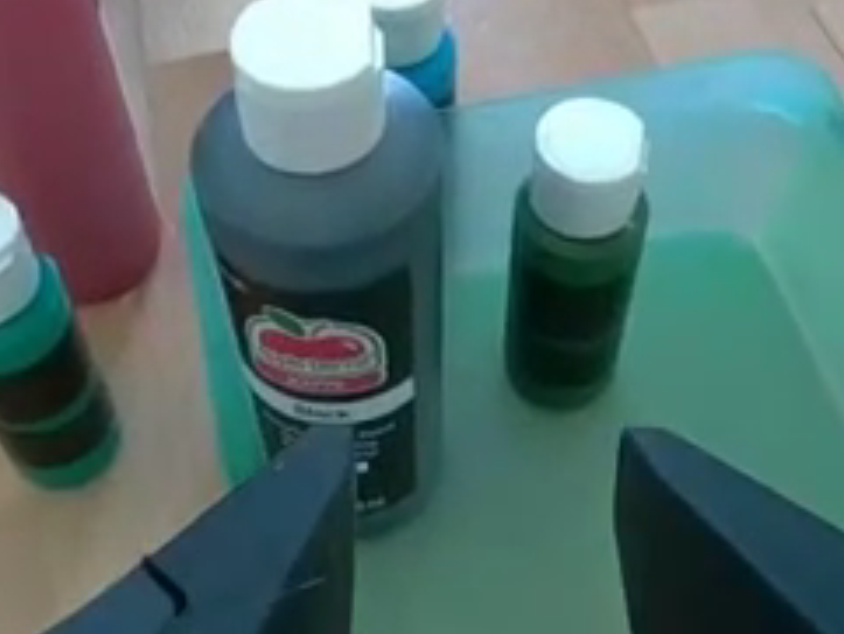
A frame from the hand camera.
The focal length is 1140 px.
Is the green bottle near (583, 201) too wide to fit in the gripper, which opens to 20 mm?
Answer:
yes
Right or left: which way would the green bottle near (583, 201) need to move to be horizontally centred in the frame?
Answer:
left
Which horizontal direction in the frame leads the dark grey bottle near (316, 155) to the green bottle near (583, 201)?
Answer:
right
